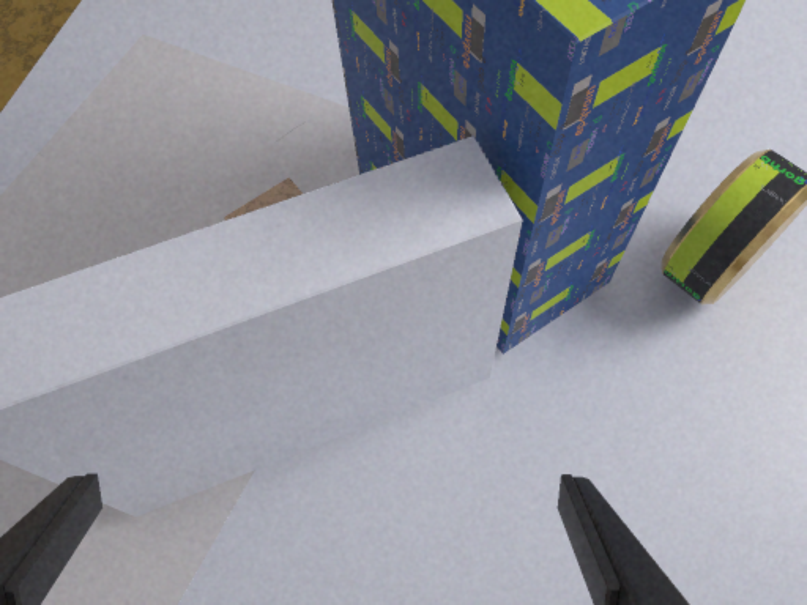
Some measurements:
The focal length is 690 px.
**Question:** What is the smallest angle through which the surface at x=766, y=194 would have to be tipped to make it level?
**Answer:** 9 degrees.

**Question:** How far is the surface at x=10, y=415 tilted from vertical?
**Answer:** 1 degree.

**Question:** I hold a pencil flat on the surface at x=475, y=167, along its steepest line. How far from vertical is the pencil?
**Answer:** 90 degrees.

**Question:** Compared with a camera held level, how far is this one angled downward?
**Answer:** 63 degrees.

